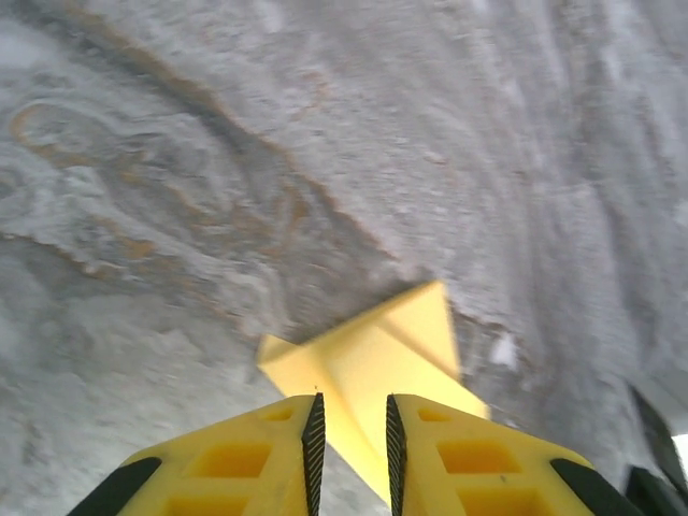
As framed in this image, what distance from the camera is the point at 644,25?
12.49 inches

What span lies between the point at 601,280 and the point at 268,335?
0.778ft

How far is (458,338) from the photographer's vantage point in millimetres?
190

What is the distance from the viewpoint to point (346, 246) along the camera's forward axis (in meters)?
0.153

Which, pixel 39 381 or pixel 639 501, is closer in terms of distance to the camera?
pixel 39 381

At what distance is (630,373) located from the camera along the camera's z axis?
0.302m

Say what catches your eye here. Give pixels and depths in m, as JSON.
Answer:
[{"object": "plane", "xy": [371, 360], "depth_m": 0.153}]

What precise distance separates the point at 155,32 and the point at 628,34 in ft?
1.080

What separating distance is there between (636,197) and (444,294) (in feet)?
0.727

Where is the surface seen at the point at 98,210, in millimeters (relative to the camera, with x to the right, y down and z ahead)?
(-64, -12, 107)

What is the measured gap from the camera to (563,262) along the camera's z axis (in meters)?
0.246

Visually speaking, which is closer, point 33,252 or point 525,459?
point 525,459

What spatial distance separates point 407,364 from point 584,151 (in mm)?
190

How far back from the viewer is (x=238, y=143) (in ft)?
0.424

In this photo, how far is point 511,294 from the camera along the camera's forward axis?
214 millimetres

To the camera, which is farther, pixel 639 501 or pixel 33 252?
pixel 639 501

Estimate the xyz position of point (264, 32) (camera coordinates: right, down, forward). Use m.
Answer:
(-0.027, -0.073, 0.135)

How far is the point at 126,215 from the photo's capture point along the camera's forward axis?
0.111 metres
